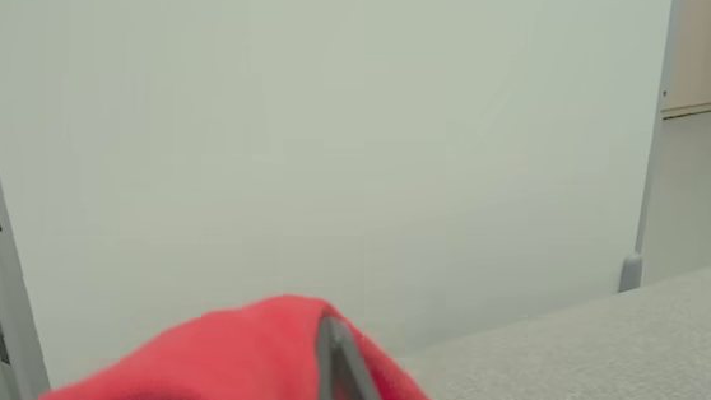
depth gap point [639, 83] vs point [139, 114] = 37.6cm
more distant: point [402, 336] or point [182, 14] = point [402, 336]
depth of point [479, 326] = 98.9cm
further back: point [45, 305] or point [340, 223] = point [340, 223]
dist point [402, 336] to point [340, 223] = 21.3cm
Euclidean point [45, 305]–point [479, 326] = 64.0cm
